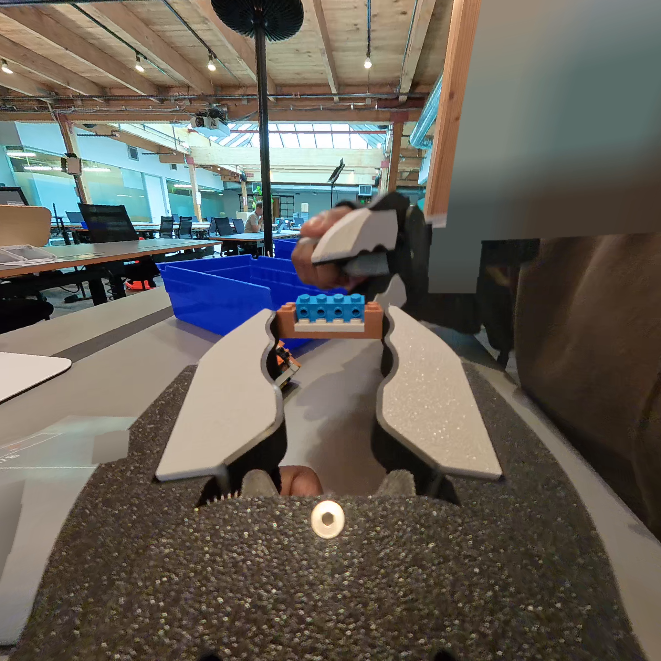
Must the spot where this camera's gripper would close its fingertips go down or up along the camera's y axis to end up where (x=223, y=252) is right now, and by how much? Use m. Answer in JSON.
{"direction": "up", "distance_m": 1.283}

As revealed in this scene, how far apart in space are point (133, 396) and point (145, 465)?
11.62 inches

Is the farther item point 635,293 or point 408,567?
point 635,293

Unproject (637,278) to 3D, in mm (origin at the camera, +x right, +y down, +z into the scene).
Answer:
(220, -37, 199)

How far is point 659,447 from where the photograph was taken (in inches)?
7.10

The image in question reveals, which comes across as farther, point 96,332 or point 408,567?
point 96,332

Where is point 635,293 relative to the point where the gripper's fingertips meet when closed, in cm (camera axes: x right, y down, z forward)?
(22.0, -1.7, 5.5)

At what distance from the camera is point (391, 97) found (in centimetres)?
497.9

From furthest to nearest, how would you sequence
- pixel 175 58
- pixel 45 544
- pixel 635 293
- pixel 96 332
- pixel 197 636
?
1. pixel 175 58
2. pixel 96 332
3. pixel 635 293
4. pixel 45 544
5. pixel 197 636

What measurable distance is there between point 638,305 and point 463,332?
0.205m

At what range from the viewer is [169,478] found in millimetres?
60

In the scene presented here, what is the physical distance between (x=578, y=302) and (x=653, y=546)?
0.179 meters

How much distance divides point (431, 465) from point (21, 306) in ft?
8.126

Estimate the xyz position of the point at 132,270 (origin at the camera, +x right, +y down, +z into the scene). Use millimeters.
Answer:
(-1861, -562, 2610)

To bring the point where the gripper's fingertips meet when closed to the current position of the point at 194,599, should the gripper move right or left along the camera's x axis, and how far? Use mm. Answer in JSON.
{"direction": "left", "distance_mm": 20}

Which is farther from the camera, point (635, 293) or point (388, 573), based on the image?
point (635, 293)

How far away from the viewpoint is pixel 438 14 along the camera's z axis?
11.317 ft

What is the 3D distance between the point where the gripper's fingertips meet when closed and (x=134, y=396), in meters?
0.272

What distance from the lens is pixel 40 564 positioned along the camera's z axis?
0.120 meters

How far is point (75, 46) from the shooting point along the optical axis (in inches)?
160.42

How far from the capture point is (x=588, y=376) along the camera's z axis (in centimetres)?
23.6

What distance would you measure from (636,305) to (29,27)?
645.1cm

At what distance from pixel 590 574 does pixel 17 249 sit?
2247mm

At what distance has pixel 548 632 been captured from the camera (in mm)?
38

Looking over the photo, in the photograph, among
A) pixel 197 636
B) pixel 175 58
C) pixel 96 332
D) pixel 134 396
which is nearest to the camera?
pixel 197 636

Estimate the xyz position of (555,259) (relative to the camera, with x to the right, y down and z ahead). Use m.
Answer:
(0.228, -0.072, 0.280)

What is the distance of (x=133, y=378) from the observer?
1.088ft
